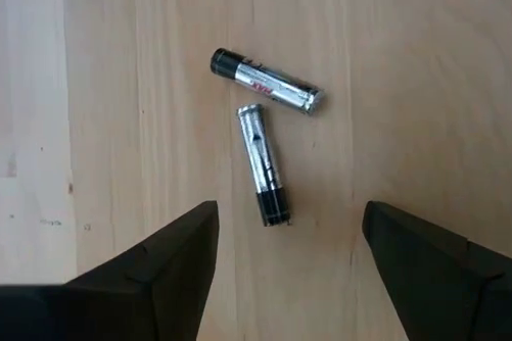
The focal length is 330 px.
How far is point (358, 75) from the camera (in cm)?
11.0
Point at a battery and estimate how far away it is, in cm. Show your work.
Location: (271, 82)
Opposite edges: (211, 57), (318, 103)
Size in pixels = sqrt((318 - 211)^2 + (103 - 57)^2) = 116 px
True size: about 4.3 cm
Depth = focal length * true size / size in pixels = 330 * 4.3 / 116 = 12.2 cm
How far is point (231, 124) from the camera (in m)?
0.129
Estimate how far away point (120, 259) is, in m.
0.067
